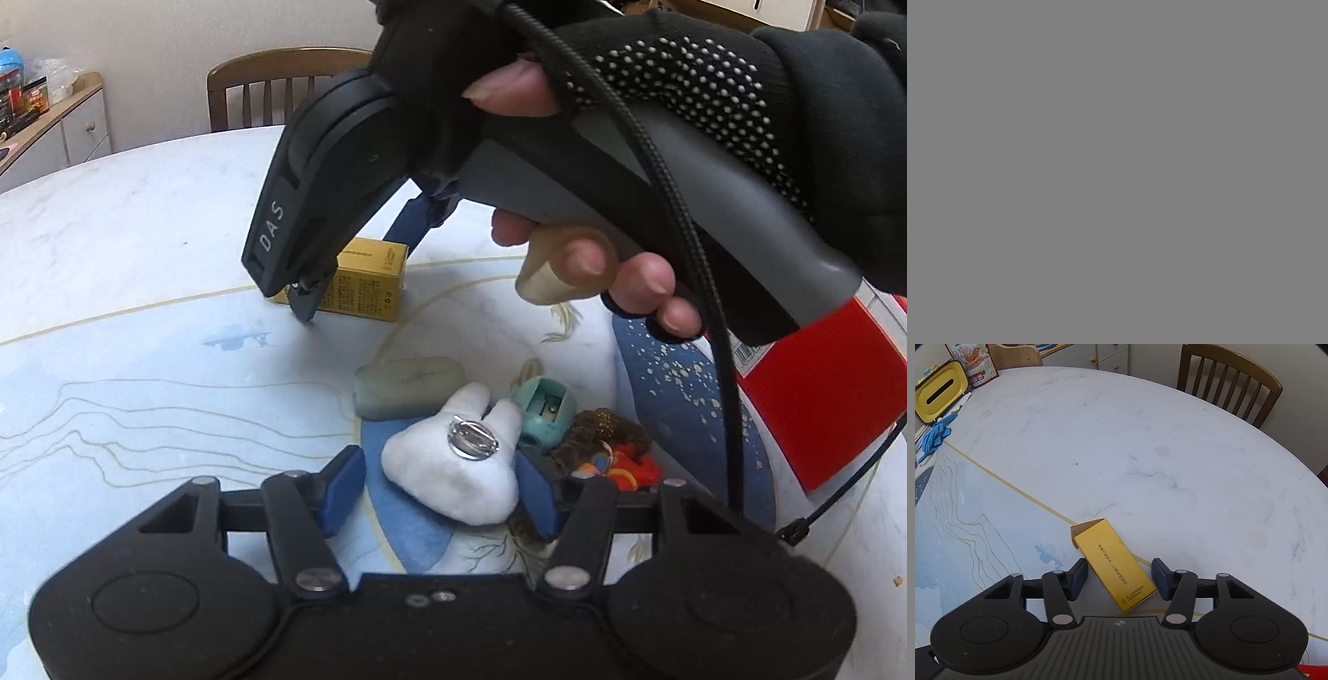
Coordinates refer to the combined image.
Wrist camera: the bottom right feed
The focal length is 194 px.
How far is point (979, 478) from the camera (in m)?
0.21
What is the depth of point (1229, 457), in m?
0.22
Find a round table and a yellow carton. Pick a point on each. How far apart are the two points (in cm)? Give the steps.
Round table: at (1147, 447), depth ≈ 22.7 cm
Yellow carton: at (1114, 566), depth ≈ 13.7 cm
Gap across the image ≈ 12.7 cm
Depth gap = 22.7 - 13.7 = 9.0 cm
Straight-line distance = sqrt(gap across the image^2 + depth gap^2) = sqrt(12.7^2 + 9.0^2) = 15.6 cm
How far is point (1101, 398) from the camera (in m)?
0.28
